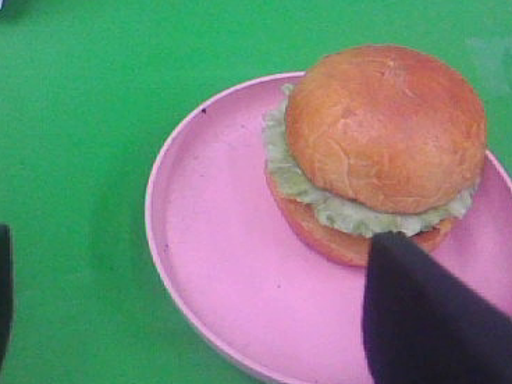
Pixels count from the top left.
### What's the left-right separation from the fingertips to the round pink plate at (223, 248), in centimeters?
2.0 centimeters right

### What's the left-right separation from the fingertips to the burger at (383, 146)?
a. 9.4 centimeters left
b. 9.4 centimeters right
b

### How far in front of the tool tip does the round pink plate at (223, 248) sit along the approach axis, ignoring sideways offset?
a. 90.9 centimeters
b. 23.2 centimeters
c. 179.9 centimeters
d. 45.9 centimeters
b

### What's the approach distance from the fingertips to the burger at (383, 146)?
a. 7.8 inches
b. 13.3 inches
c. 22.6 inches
a

